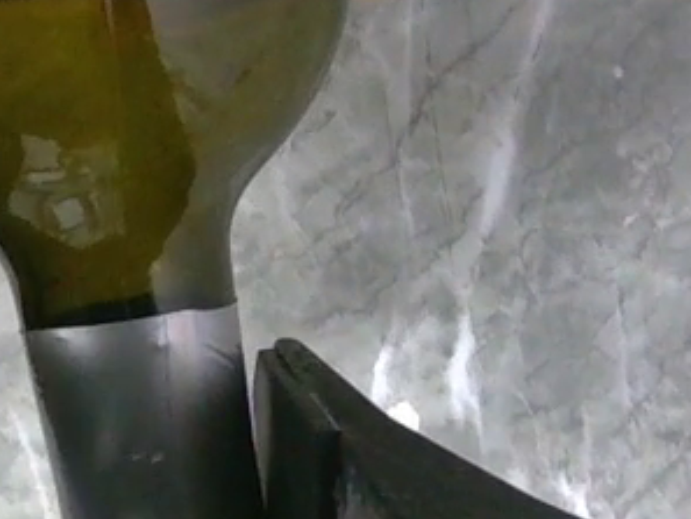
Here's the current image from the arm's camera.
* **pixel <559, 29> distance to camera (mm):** 203
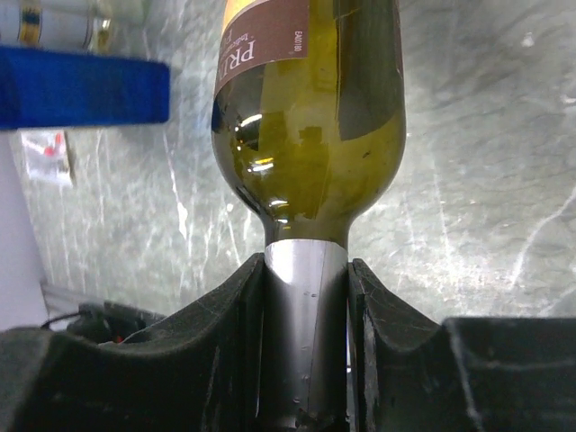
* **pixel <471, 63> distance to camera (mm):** 203
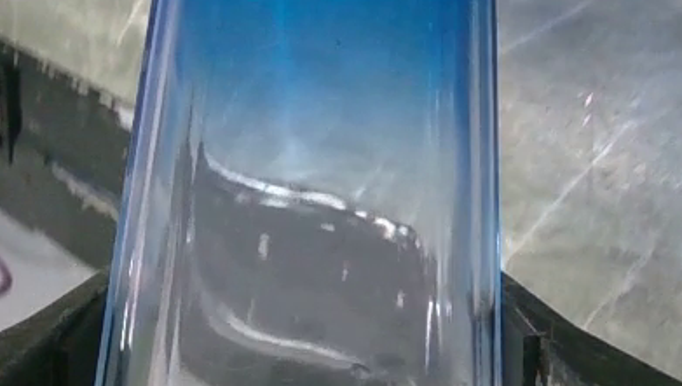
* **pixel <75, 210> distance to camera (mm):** 464
